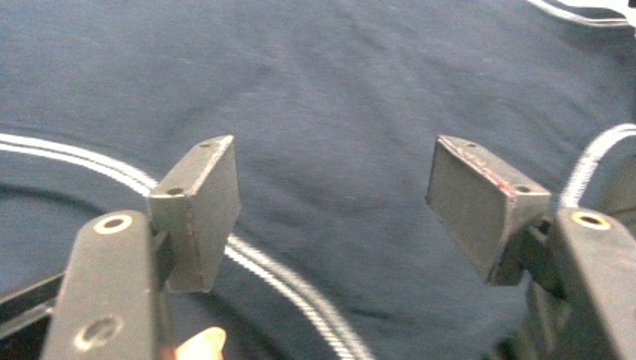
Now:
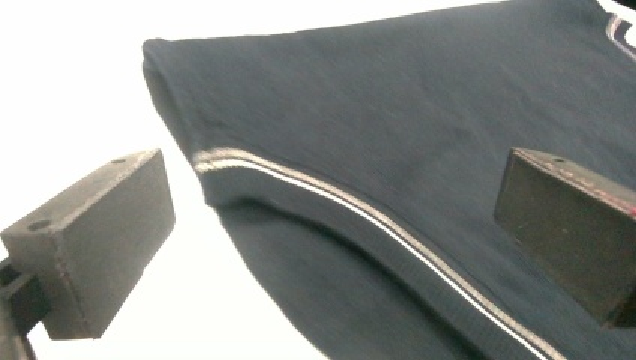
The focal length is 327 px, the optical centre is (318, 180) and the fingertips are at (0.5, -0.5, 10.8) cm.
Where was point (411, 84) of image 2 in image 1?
[221, 26]
